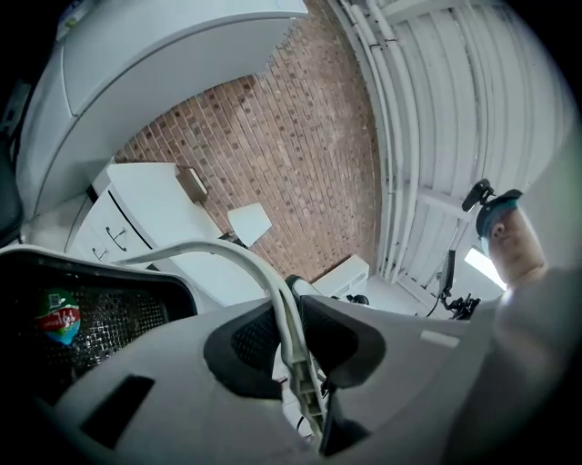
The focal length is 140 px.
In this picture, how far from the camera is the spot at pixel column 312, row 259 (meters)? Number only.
1.545

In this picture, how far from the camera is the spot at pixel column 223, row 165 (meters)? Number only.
0.808

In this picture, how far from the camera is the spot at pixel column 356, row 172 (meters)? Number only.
1.244

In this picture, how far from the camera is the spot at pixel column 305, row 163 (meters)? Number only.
1.016

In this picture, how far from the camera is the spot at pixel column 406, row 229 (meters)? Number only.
1.407

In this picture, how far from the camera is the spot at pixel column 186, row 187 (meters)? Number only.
0.673

